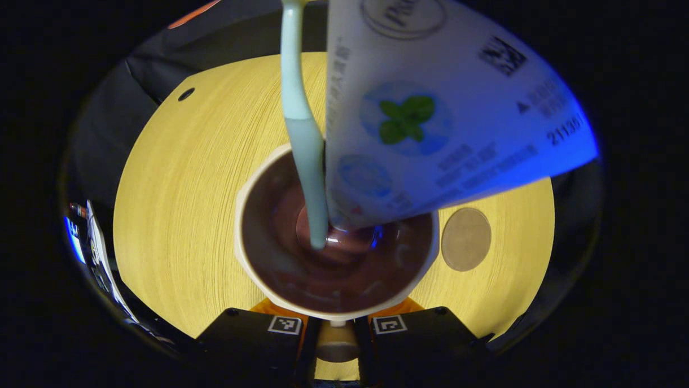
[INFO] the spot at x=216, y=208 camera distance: 27cm
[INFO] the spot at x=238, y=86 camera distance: 33cm
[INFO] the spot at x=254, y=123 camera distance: 31cm
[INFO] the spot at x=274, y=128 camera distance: 31cm
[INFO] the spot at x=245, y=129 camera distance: 31cm
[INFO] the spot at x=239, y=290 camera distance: 23cm
